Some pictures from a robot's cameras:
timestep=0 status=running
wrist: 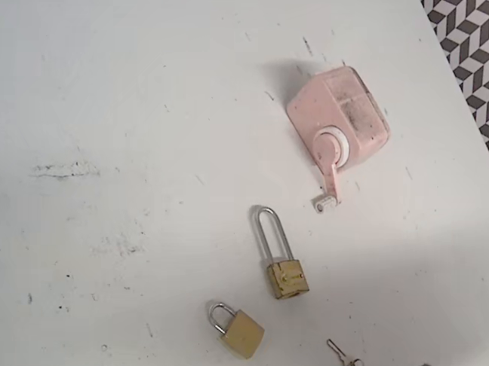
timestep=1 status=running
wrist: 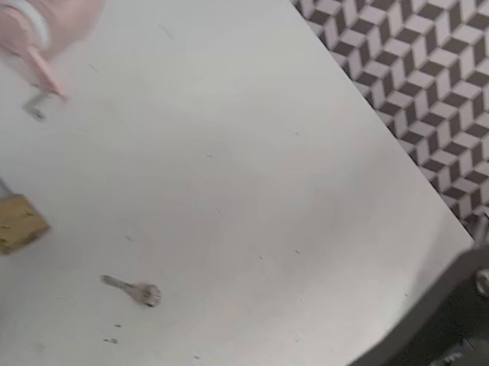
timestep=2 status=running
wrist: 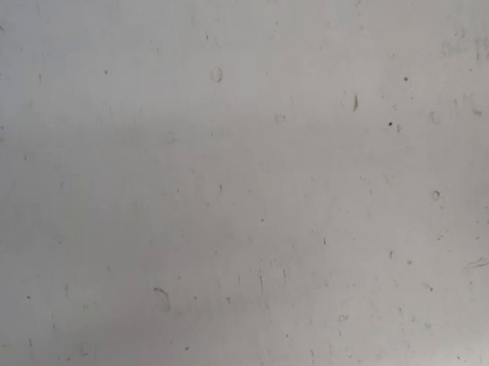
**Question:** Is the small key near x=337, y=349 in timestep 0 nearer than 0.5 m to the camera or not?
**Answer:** Yes.

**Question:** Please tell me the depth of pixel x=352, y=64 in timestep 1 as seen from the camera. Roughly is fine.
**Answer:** 0.74 m.

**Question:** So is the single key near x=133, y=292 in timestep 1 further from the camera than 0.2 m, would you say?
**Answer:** Yes.

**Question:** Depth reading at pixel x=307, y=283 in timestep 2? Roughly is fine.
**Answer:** 0.19 m.

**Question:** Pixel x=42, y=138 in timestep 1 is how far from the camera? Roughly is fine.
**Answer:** 0.39 m.

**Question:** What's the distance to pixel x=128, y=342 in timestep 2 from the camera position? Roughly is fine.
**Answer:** 0.17 m.

